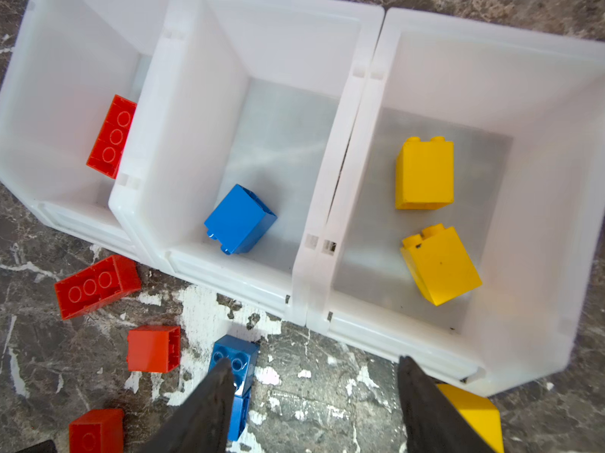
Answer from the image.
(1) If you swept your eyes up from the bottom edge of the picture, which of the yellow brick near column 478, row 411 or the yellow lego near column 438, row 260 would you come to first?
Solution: the yellow brick
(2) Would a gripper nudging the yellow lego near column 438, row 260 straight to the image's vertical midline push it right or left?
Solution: left
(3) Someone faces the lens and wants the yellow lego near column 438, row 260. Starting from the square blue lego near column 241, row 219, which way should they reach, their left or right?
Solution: left
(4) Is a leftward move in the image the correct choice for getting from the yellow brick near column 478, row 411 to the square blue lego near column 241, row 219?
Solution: yes
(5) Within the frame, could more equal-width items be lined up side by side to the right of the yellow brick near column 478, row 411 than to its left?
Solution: no
